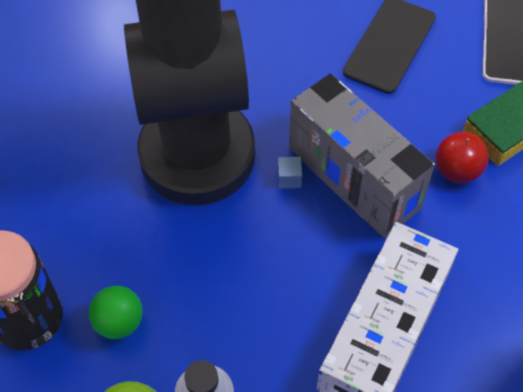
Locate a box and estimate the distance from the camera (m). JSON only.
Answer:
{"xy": [359, 154], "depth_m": 0.969}

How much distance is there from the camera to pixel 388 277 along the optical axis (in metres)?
0.927

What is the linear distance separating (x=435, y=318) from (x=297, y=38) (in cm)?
42.6

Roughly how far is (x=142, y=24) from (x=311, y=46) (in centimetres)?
36.1

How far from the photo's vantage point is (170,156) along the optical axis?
3.379ft

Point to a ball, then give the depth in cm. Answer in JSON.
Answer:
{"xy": [115, 312], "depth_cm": 92.4}

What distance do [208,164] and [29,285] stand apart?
266 millimetres

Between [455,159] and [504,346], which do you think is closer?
[504,346]

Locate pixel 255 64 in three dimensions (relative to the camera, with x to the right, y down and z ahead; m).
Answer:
(-0.008, -0.172, 1.162)

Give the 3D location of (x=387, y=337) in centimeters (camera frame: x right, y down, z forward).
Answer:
(12.7, 14.2, 89.3)

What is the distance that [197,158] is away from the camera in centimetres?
101.5

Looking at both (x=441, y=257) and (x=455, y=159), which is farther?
(x=455, y=159)

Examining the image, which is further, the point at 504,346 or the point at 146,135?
the point at 146,135

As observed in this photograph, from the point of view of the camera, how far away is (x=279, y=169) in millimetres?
1046

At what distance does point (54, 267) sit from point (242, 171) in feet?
0.791

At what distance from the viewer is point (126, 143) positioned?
1099 mm

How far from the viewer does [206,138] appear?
0.989 m

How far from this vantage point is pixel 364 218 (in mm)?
1036

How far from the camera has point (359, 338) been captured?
89.2 cm
